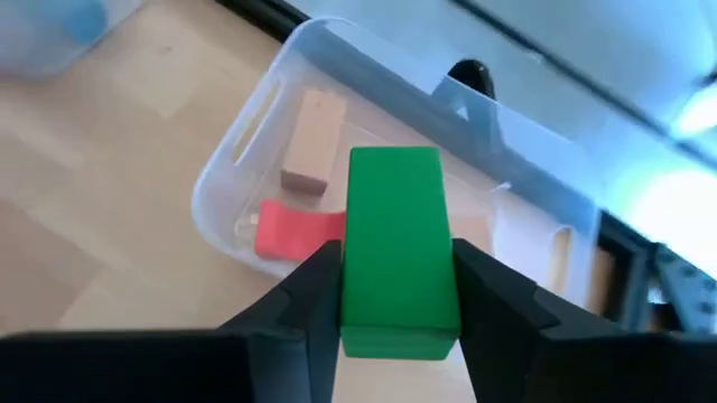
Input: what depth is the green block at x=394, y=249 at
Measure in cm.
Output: That's 9.8 cm.
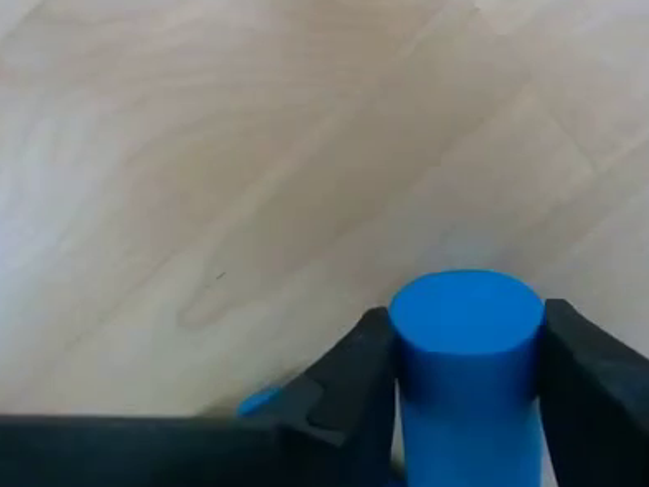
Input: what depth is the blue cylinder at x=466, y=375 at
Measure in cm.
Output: That's 8.7 cm.
